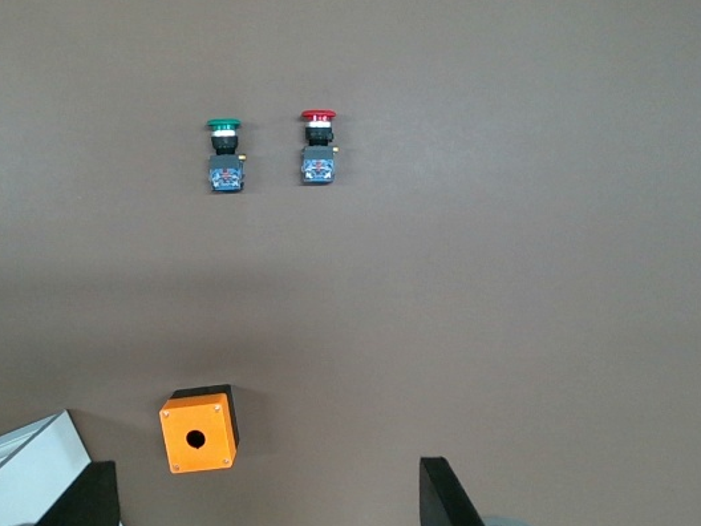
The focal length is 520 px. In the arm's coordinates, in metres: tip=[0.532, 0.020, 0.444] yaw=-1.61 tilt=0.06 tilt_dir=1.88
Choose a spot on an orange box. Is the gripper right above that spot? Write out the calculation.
Orange box: at (198, 417)
Spot straight below the gripper: (312, 278)
Error right in the image: about -0.127 m
Error up in the image: about -0.148 m
Image right, in the arm's axes = (cos(yaw), sin(yaw)) = (cos(-1.61), sin(-1.61)) = (-0.039, -0.999)
Image up, in the arm's axes = (-sin(yaw), cos(yaw)) = (0.999, -0.039)
Move = error right * image right + error up * image up = -0.127 * (-0.039, -0.999) + (-0.148) * (0.999, -0.039) = (-0.143, 0.133) m
Goal = tip + move = (0.532, 0.020) + (-0.143, 0.133) = (0.389, 0.153) m
Length of the move = sqrt((-0.143)^2 + 0.133^2) = 0.195 m
Lined up (within 0.02 m)? 0.195 >= 0.02, so no
